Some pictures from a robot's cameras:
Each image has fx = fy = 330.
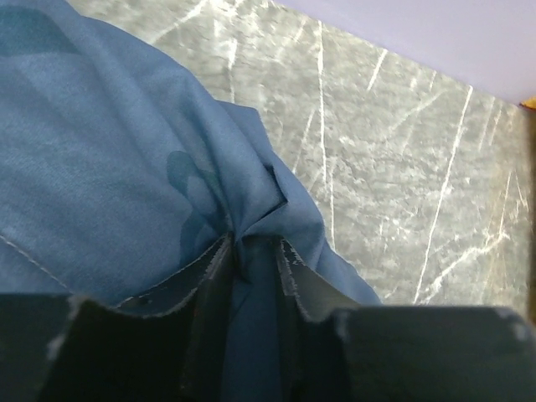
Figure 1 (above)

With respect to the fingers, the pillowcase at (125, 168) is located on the left.
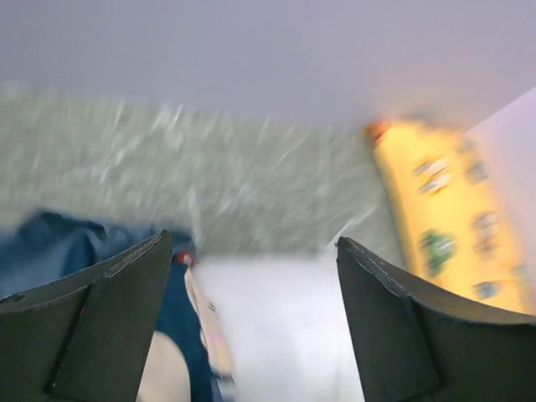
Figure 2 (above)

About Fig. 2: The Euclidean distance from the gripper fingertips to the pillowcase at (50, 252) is 13.0 inches.
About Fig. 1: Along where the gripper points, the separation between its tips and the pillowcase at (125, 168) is 1.5 inches.
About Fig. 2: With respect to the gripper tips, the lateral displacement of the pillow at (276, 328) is 0.8 inches right.
